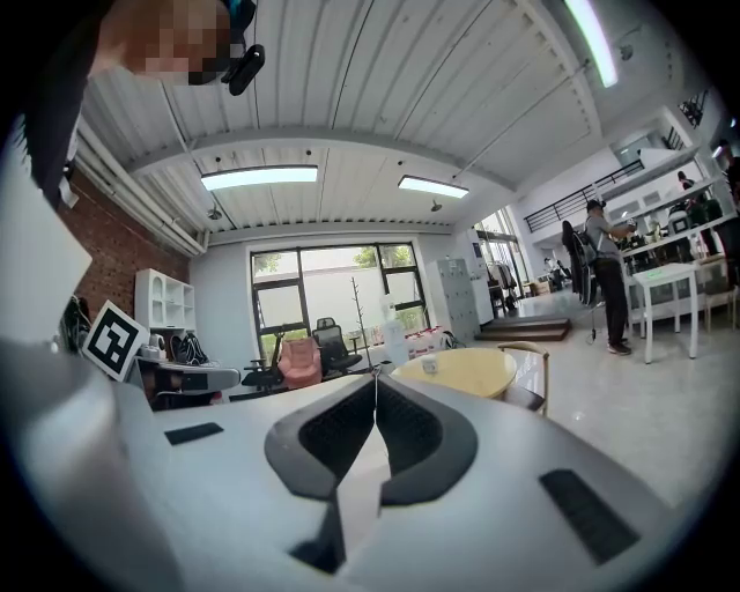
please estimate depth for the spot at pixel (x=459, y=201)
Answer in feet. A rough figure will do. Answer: 10
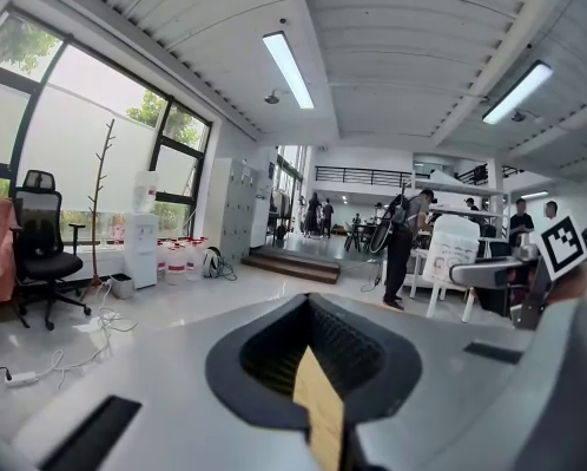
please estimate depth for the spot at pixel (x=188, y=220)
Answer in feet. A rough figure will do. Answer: 10
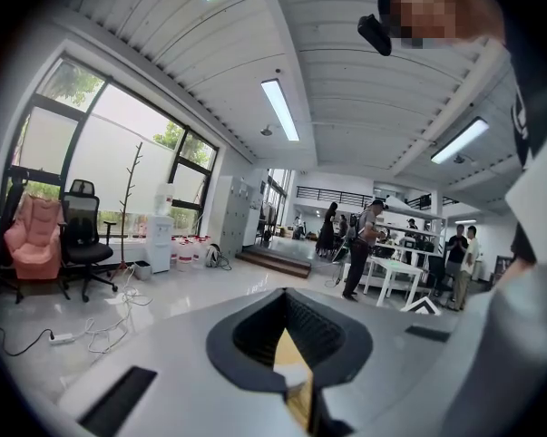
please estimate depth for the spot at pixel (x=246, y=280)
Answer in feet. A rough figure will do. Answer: 7
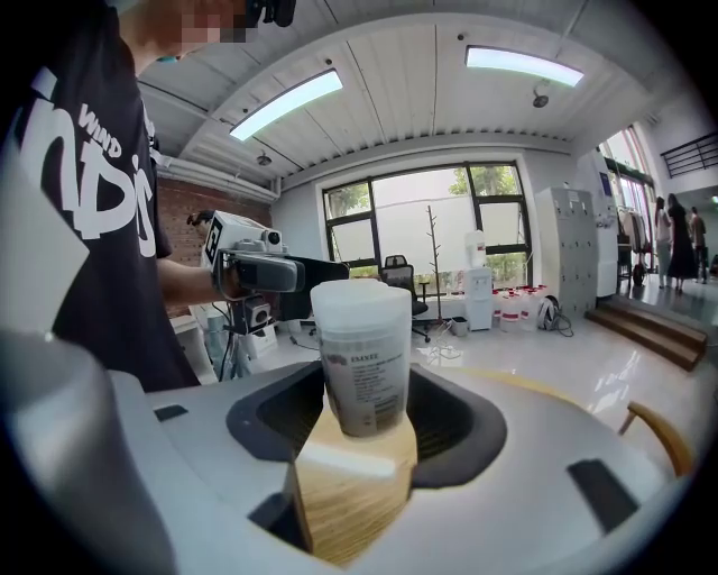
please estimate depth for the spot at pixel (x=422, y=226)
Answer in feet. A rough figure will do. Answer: 9
